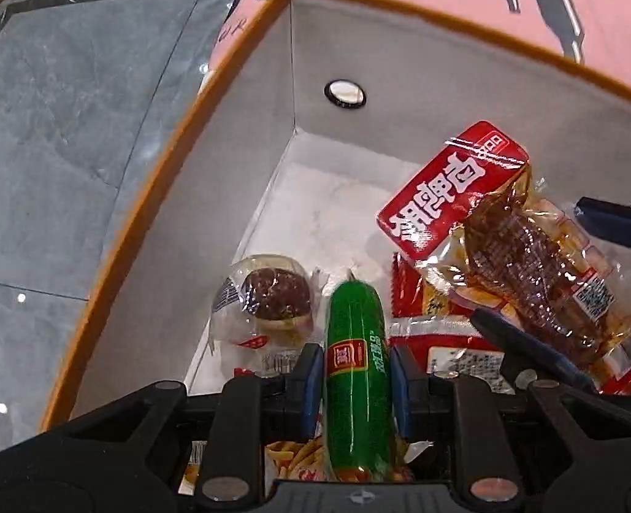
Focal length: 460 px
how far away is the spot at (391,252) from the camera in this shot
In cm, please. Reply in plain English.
The spot at (391,252) sits about 25.1 centimeters away.

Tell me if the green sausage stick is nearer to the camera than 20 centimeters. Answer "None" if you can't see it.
yes

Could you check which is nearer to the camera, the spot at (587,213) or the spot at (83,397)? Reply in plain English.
The nearer one is the spot at (83,397).

